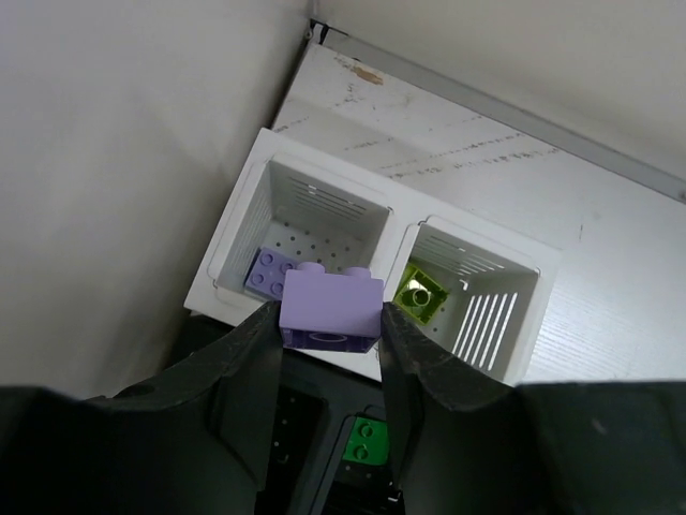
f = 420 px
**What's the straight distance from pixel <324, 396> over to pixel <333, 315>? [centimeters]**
Roughly 10.3 cm.

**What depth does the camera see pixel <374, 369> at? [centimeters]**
Roughly 22.4 cm.

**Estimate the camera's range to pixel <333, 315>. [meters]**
Pixel <333, 315> sits about 0.132 m away.

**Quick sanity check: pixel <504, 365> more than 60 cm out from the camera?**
No.

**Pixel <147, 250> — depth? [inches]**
9.5 in.

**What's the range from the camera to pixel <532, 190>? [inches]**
15.1 in or so.

